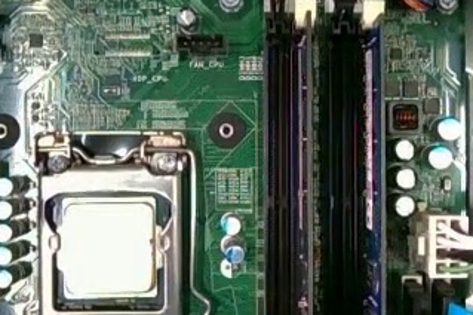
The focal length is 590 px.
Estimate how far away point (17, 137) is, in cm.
19.5
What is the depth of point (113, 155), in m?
0.194
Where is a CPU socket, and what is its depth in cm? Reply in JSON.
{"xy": [113, 234], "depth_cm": 19.0}
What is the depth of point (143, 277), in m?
0.191
